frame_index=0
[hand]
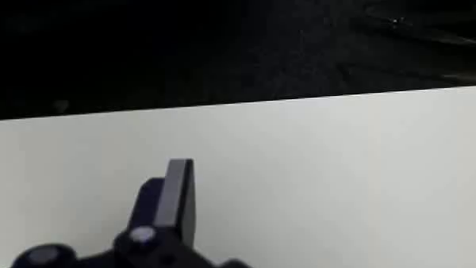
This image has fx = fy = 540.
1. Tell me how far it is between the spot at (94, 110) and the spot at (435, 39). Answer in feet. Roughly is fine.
~3 ft.
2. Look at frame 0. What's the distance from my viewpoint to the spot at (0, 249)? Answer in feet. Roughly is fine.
~2 ft.
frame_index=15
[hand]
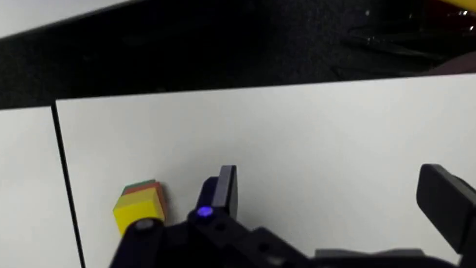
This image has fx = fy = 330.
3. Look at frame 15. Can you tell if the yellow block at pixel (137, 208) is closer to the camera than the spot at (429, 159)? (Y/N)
Y.
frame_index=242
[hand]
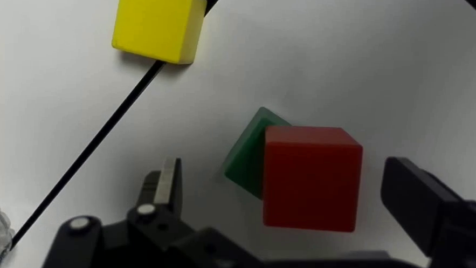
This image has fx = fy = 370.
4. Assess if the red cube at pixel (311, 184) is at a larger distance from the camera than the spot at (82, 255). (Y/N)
Y.
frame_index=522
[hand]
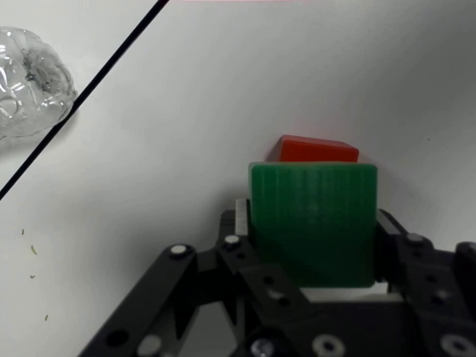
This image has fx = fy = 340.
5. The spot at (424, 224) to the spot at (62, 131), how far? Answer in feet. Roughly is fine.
~1 ft.
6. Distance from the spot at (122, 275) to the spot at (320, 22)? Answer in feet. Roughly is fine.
~1 ft.
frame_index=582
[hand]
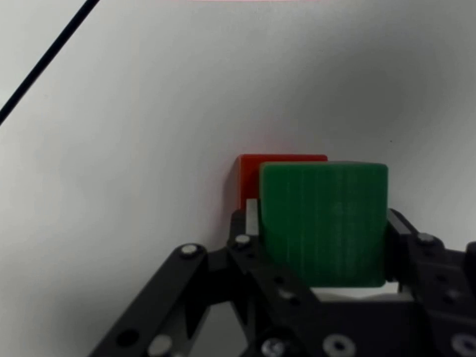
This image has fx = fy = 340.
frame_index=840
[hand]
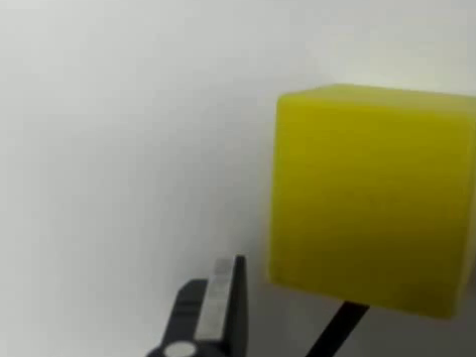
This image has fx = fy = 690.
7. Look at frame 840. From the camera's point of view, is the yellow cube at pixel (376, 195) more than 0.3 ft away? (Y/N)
Y.
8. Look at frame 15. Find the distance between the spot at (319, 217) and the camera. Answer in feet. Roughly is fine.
~2 ft.
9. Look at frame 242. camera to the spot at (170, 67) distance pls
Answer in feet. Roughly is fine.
~1 ft.
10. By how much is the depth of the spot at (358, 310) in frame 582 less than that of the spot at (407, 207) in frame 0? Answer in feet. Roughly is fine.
2 ft.
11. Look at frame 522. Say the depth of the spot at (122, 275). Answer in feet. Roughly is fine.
~1 ft.
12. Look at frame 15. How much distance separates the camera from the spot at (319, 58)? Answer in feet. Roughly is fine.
~4 ft.
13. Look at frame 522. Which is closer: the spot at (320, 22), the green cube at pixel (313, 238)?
The green cube at pixel (313, 238).
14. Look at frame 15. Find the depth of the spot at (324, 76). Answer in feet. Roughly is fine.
~4 ft.
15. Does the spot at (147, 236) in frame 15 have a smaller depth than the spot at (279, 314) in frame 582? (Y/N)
N.
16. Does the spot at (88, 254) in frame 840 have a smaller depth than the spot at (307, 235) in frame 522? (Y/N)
N.
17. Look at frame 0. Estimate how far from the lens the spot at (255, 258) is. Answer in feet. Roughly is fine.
~2 ft.
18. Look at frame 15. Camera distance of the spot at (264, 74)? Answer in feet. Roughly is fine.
~4 ft.
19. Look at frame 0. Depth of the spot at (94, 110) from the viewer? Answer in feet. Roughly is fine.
~4 ft.
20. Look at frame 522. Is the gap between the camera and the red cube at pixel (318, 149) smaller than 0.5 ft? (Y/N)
N.
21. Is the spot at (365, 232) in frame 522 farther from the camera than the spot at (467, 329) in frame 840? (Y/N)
N.
